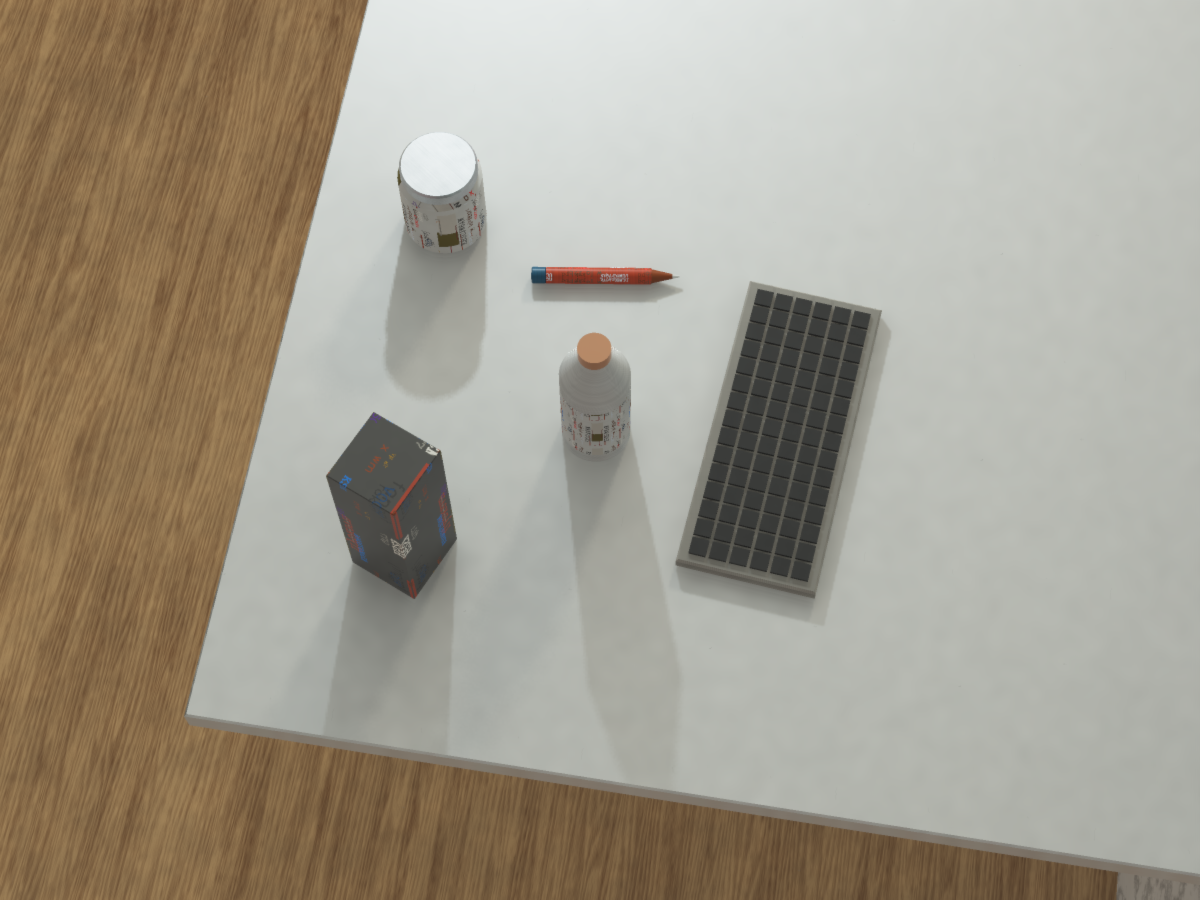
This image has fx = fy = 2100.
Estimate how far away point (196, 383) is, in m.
2.944
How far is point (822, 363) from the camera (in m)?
1.983
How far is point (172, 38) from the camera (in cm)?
319.1
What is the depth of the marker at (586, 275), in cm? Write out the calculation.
Physical size ≈ 14.3 cm
Opposite edges: (531, 275), (679, 276)
Size in pixels = √((679 − 531)² + (276 − 275)²) = 148 px
Depth = focal length × physical size ÷ size in pixels = 2100 × 14.3 ÷ 148 = 202.9 cm
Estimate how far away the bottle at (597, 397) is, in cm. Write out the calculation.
Physical size ≈ 6.2 cm
Opposite edges: (560, 397), (630, 397)
Size in pixels = 630 − 560 = 70 px
Depth = focal length × physical size ÷ size in pixels = 2100 × 6.2 ÷ 70 = 186.0 cm
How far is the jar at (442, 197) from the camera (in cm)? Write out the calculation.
Physical size ≈ 11.9 cm
Opposite edges: (434, 132), (449, 252)
Size in pixels = √((449 − 434)² + (252 − 132)²) = 121 px
Depth = focal length × physical size ÷ size in pixels = 2100 × 11.9 ÷ 121 = 206.5 cm
